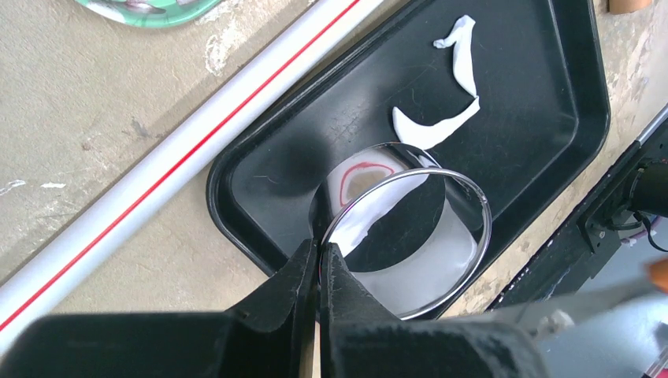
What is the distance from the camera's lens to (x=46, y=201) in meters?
0.181

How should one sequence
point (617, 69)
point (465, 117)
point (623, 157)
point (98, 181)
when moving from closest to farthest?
point (98, 181), point (465, 117), point (617, 69), point (623, 157)

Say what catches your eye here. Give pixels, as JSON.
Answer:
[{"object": "metal ring cutter", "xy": [429, 272]}]

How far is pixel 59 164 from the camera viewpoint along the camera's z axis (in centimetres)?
17.9

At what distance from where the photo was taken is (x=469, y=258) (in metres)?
0.158

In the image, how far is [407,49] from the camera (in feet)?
0.807

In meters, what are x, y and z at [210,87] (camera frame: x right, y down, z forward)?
(-0.076, -0.061, 0.199)

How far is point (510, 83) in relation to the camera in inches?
11.74

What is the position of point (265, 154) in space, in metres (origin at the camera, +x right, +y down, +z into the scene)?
(-0.049, -0.025, 0.224)

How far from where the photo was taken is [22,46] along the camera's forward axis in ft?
0.525

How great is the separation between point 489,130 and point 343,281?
0.858 ft

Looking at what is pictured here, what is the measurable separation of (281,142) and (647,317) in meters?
0.715

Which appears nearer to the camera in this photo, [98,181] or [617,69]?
[98,181]

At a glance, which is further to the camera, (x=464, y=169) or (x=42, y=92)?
(x=464, y=169)

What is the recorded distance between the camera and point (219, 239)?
22.8 centimetres

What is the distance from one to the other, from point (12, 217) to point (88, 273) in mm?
48

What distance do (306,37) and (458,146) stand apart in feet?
0.553

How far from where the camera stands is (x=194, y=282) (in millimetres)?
229
